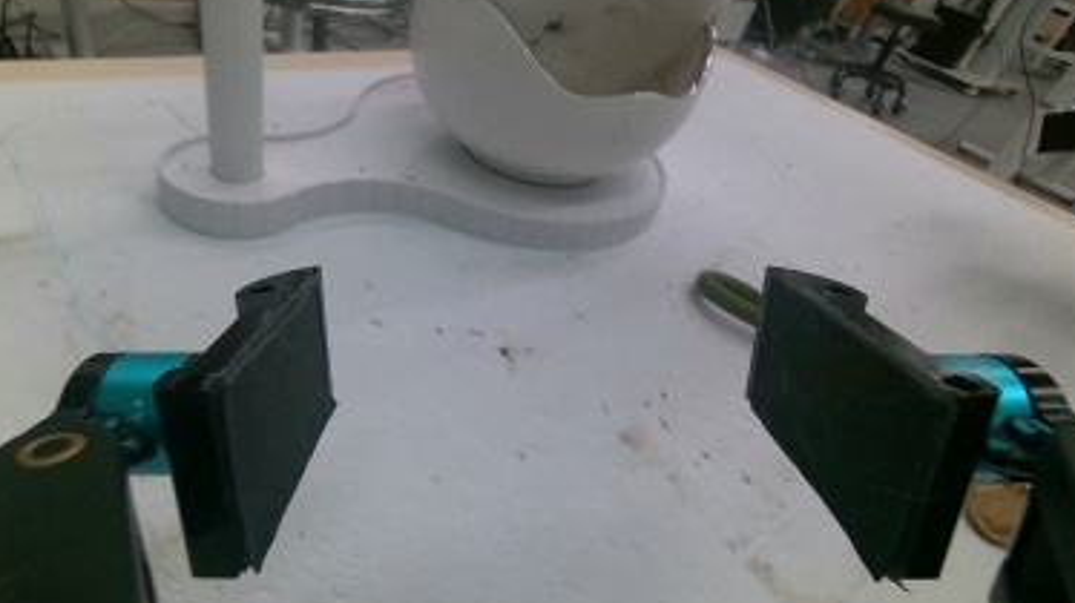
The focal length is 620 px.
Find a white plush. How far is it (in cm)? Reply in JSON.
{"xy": [610, 15], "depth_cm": 25.9}
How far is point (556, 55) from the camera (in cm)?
26.7
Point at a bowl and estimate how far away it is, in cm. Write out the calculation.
Location: (550, 136)
Edges: (413, 51), (686, 119)
Apparent size = √((686 − 413)² + (119 − 51)²) = 281 px
Real size ≈ 12.1 cm
Depth = focal length × real size / apparent size = 620 × 12.1 / 281 = 26.7 cm
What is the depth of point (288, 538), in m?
0.151
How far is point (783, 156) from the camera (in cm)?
44.1
